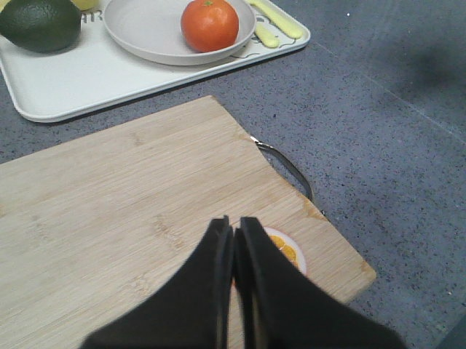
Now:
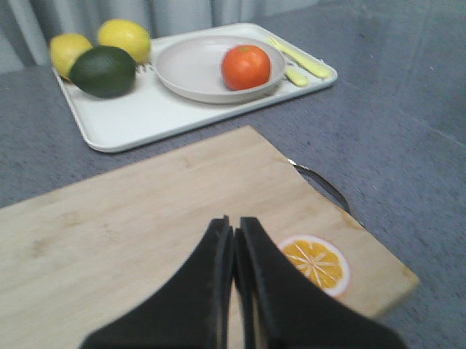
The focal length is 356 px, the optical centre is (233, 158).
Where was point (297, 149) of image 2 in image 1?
[262, 122]
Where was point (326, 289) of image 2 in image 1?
hidden
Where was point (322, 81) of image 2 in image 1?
[294, 42]
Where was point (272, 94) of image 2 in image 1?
[239, 57]
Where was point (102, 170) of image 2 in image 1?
[38, 144]
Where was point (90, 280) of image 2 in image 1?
[18, 282]
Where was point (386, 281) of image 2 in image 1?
[344, 279]
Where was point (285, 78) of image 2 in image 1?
[253, 37]
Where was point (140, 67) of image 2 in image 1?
[88, 15]
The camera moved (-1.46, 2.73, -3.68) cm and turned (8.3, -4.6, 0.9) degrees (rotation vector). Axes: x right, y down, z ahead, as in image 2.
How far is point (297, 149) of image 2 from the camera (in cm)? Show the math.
In image 1: (262, 122)
Lens distortion: small
With the camera's turn undone = (262, 122) rotated by (-8.3, 4.6, -0.9) degrees = (291, 173)
Disparity in y = 173 − 149 = 24 px
Pixels from centre = 173 − 158 = 15 px
Depth = (focal length × move down − pixels from centre × move ahead) / disparity = (356 × 2.73 − 15 × (-3.68)) / 24 = (971.88 − (-55.2)) / 24 = 1027.08 / 24 = 42.8 cm
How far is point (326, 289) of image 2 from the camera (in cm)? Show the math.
In image 1: hidden, so can't triangulate
Depth ≈ 26.4 cm
